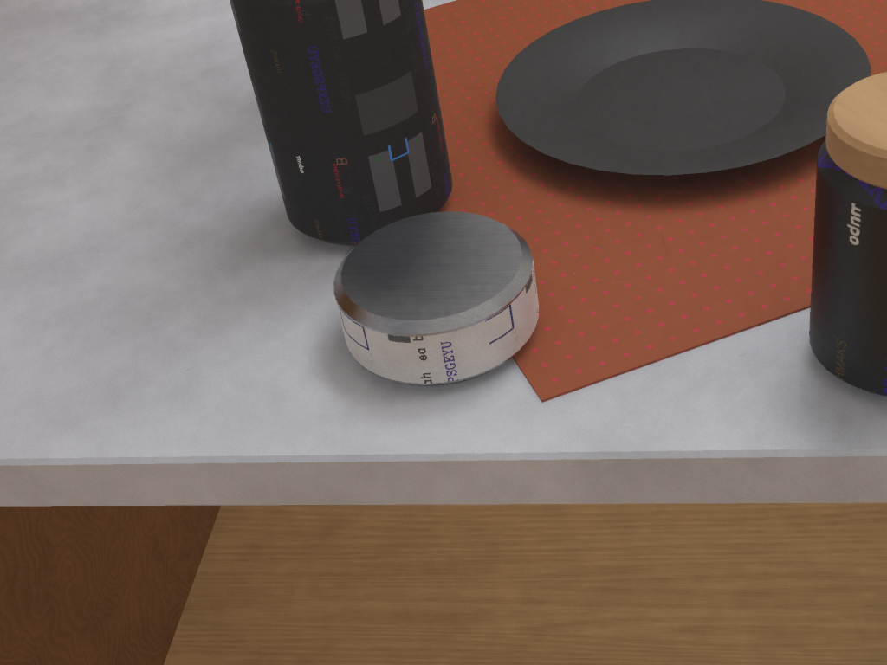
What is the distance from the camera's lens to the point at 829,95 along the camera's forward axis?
62.8 cm

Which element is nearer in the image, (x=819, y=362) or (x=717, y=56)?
(x=819, y=362)

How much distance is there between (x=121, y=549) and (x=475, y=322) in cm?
92.5

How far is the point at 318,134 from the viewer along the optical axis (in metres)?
0.56

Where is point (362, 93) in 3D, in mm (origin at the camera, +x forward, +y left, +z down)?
(551, 36, -106)

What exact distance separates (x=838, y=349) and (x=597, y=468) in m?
0.10

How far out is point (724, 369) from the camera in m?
0.50

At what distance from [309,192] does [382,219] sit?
0.119ft

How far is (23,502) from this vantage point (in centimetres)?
53.7

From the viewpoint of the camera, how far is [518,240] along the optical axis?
0.53 m

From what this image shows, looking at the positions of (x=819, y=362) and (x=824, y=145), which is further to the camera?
(x=819, y=362)

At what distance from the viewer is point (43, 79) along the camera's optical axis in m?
0.81

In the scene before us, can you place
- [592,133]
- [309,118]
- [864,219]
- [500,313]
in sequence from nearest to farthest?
[864,219] → [500,313] → [309,118] → [592,133]

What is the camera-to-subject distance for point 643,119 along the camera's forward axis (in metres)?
0.65

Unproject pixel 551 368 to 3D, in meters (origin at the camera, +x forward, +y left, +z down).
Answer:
(0.515, -0.044, 0.015)

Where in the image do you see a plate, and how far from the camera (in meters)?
(679, 85), 0.675 meters

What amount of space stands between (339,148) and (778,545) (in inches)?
39.63

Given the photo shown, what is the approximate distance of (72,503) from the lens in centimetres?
53.3
